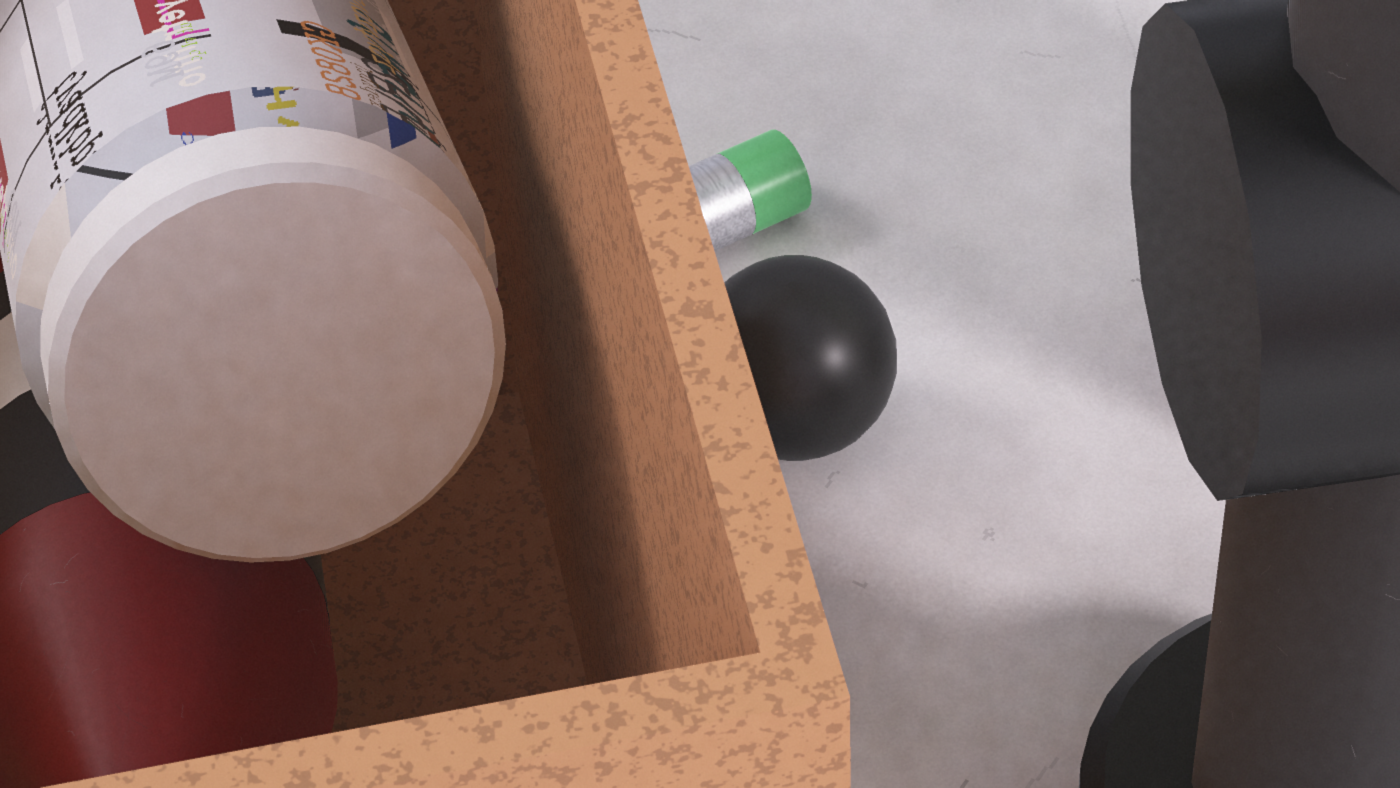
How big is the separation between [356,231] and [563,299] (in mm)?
66

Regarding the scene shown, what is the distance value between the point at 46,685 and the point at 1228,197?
0.18 meters

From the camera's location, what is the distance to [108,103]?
0.46 meters

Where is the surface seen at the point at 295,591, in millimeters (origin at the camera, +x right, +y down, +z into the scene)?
(-61, 30, 498)

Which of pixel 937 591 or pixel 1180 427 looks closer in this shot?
pixel 1180 427

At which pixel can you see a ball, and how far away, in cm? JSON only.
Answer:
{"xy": [814, 352], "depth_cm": 62.1}

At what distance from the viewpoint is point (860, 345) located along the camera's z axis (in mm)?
625

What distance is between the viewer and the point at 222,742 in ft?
1.56

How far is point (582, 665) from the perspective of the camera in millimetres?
613

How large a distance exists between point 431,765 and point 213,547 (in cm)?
14.5

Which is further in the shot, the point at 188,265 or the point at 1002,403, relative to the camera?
the point at 1002,403

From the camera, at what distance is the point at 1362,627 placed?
0.48m

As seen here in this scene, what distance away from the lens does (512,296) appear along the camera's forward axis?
0.63m

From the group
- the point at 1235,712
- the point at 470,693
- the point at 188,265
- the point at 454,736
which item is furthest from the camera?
the point at 470,693

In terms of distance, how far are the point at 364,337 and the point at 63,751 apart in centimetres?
7.6

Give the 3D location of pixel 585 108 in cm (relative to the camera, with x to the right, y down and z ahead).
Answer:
(-1.4, -3.6, 41.9)

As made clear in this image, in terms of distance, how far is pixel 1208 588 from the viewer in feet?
2.05

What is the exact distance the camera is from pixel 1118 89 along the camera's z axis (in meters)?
0.72
